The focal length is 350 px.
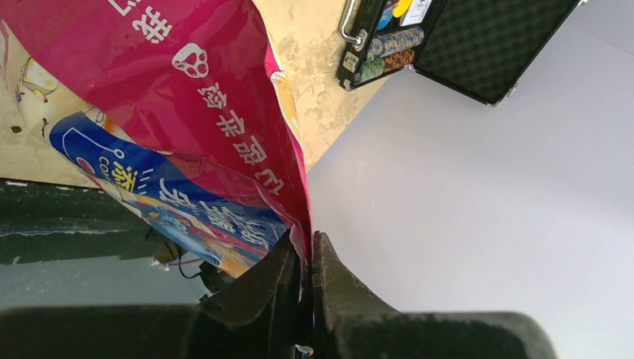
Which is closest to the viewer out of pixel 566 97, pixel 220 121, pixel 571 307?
pixel 220 121

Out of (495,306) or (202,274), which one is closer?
(202,274)

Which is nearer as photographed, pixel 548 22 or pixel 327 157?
pixel 548 22

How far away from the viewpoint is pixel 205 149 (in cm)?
14.7

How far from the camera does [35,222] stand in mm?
385

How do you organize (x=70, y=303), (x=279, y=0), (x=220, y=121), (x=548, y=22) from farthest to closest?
(x=548, y=22) > (x=70, y=303) > (x=279, y=0) > (x=220, y=121)

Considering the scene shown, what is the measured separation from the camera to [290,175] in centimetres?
13.3

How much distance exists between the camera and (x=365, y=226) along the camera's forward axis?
81.7 centimetres

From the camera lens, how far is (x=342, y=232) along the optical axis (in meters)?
0.83

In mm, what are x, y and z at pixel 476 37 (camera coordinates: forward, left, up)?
(670, -313, 278)

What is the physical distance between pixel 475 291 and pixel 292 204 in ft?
2.33

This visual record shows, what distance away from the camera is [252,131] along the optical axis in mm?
138

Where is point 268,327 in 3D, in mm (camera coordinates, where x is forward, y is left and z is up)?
(65, 9, -28)

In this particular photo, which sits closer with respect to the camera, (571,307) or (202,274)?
(202,274)

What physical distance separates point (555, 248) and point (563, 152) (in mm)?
198

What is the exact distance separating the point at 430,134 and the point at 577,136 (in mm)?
291

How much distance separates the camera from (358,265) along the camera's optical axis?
0.81m

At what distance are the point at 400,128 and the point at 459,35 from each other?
0.23m

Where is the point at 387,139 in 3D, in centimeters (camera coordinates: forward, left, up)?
(82.8, -16.8, 9.6)

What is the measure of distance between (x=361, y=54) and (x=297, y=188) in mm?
492

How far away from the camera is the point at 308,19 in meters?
0.48

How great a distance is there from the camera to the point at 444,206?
76.3 cm

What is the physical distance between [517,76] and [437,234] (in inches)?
14.14
